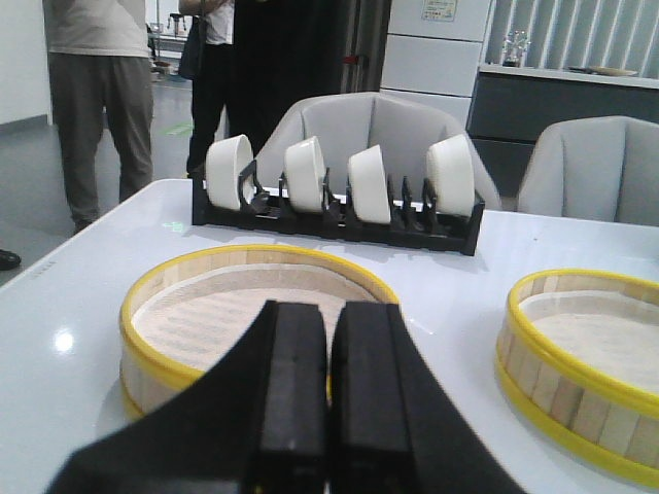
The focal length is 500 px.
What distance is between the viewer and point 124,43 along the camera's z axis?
7.093 ft

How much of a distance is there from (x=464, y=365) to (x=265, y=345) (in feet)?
1.334

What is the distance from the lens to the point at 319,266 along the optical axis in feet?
1.652

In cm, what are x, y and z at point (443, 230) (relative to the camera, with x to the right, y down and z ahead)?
(16.1, 0.8, 71.9)

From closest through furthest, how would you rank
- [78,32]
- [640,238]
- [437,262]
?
[437,262] < [640,238] < [78,32]

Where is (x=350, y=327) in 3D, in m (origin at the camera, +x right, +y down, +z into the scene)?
(0.004, 0.021, 0.104)

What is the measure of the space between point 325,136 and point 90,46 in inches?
62.53

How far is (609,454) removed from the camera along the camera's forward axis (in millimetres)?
354

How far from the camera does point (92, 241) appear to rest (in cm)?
63.9

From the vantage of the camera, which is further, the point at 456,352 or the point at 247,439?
the point at 456,352

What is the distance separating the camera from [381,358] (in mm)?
94

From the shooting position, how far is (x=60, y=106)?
7.517 ft

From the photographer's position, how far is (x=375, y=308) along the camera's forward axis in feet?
0.375

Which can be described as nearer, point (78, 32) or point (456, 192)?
point (456, 192)

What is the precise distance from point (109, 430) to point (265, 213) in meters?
0.425

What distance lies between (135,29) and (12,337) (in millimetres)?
2055

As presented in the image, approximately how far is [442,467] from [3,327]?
49.2 centimetres

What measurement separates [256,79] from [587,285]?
113.1 cm

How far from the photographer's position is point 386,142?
1058mm

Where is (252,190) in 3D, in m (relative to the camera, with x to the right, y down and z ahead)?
(-0.121, -0.052, 0.787)

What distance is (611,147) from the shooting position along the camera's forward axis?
107.3 cm

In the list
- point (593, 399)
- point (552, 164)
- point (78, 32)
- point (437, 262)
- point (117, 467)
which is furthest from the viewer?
point (78, 32)

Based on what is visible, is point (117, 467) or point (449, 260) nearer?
point (117, 467)
